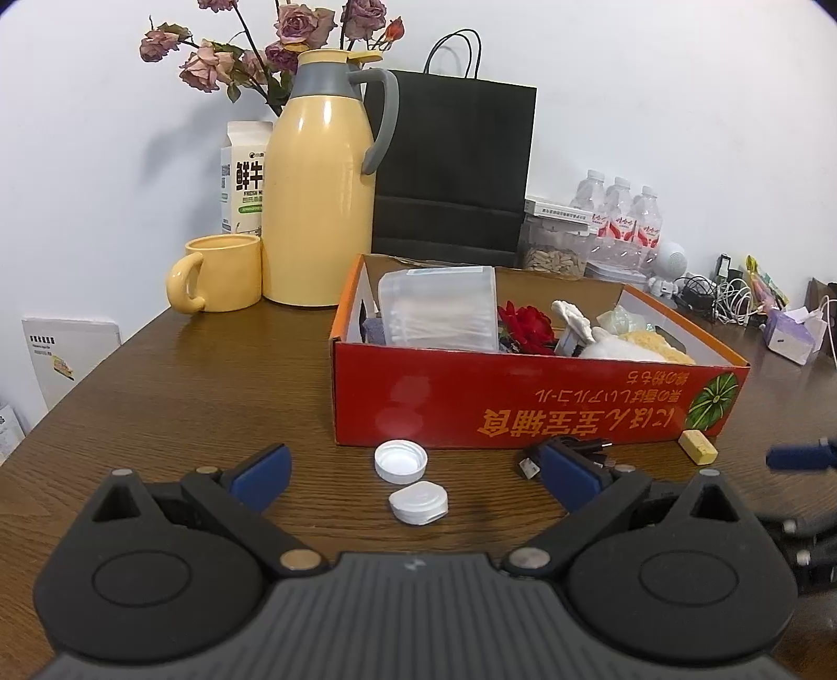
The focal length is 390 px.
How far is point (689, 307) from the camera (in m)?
0.680
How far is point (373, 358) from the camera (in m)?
0.206
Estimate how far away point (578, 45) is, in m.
0.524
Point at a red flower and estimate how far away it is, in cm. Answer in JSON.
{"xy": [526, 325], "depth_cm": 31.7}
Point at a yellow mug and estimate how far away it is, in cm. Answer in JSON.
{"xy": [223, 272], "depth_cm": 39.9}
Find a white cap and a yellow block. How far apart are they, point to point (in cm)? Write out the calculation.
White cap: pixel (400, 461), depth ≈ 21.6 cm
Yellow block: pixel (697, 448), depth ≈ 23.6 cm
Gap in the image plane ≈ 22.5 cm
Depth gap = 23.6 − 21.6 = 2.0 cm
Straight-line distance = √(gap in the image plane² + depth gap²) = √(22.5² + 2.0²) = 22.6 cm
